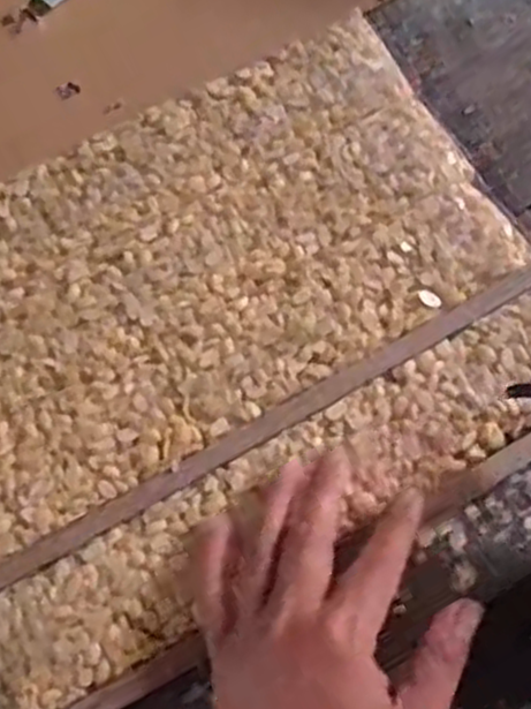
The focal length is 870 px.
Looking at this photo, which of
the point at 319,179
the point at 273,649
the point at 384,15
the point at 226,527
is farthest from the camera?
the point at 384,15

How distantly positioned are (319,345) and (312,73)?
171 mm

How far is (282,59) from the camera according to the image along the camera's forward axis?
0.52 metres

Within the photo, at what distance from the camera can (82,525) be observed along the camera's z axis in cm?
44.3

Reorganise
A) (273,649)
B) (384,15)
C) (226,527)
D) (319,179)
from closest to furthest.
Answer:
(273,649)
(226,527)
(319,179)
(384,15)

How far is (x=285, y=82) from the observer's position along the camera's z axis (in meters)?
0.51

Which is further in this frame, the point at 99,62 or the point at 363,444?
the point at 99,62

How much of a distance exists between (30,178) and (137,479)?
183mm

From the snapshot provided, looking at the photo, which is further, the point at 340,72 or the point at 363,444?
the point at 340,72

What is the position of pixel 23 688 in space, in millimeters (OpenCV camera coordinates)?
(-113, 156, 419)

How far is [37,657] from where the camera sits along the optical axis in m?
0.42

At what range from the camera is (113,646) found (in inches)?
16.69

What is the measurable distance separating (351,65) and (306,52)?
1.12 inches

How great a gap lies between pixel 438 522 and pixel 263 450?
105 mm

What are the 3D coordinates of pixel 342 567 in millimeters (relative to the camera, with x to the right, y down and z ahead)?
(35, 96, 395)

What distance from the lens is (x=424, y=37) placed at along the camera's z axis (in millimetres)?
554

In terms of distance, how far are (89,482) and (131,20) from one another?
332 millimetres

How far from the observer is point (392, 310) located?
465 mm

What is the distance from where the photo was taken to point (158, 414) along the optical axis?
45.4 centimetres

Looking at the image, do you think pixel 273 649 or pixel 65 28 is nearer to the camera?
pixel 273 649

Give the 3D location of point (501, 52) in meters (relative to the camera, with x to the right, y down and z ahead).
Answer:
(0.153, -0.196, 0.552)

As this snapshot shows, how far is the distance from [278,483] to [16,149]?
28.7cm

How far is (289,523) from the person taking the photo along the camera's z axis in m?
0.41
